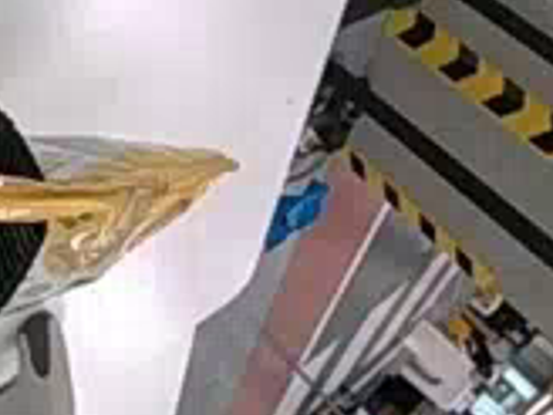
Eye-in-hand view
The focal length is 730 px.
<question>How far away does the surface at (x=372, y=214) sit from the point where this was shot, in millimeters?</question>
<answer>Somewhere near 4263 mm.</answer>
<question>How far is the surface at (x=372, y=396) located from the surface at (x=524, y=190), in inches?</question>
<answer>Around 348.9 in, point to point.</answer>
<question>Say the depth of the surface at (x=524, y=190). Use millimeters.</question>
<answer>Roughly 2397 mm.</answer>
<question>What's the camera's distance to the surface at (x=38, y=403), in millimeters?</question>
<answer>The camera is 510 mm from the surface at (x=38, y=403).</answer>
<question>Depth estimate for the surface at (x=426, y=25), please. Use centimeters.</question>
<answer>Roughly 244.0 cm from the viewpoint.</answer>
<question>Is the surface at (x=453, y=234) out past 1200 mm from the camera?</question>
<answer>yes</answer>
